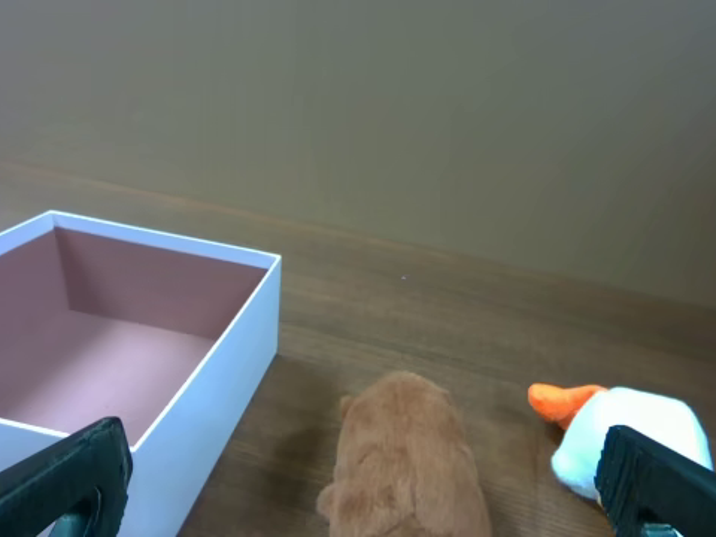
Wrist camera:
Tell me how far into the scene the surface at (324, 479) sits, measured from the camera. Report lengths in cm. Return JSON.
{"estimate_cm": 30.0}
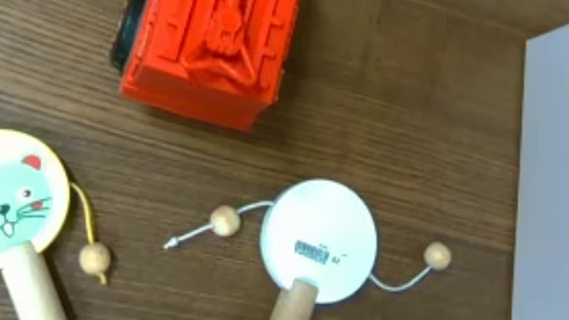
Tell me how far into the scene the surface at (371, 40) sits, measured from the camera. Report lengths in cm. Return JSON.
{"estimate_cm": 30.4}
